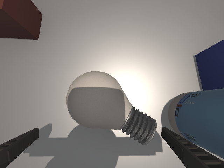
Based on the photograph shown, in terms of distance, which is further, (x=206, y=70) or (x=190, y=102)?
(x=206, y=70)

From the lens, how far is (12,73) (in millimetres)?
138

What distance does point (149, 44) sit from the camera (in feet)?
0.473

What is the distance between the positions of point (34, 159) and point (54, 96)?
0.236 ft

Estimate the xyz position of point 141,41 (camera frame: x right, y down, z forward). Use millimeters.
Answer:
(38, -55, 145)

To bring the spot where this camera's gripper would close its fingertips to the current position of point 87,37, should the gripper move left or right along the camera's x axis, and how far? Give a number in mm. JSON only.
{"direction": "left", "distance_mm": 22}

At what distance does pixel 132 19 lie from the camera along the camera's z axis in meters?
0.150

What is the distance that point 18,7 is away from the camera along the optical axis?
11.3cm

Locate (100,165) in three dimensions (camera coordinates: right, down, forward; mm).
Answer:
(-12, 89, 122)

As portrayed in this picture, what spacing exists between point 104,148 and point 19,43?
0.168 meters

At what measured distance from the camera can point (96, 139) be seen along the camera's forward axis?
0.127 meters

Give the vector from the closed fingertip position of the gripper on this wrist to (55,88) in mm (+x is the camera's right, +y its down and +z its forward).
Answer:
(-58, -38, 36)

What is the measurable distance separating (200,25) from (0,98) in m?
0.268

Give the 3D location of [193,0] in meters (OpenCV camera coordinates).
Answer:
(0.113, -0.115, 0.154)

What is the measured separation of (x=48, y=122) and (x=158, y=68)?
14.6 centimetres

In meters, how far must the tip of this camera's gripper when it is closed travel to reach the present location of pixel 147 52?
0.109

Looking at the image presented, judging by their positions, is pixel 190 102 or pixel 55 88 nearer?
pixel 190 102

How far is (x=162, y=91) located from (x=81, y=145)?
11.3 centimetres

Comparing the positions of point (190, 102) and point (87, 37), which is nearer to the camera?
point (190, 102)

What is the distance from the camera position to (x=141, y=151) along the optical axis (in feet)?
0.410

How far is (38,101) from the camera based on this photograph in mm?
133

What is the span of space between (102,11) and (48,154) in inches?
7.38

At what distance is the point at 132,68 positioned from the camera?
0.139m

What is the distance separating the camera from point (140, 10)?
152mm
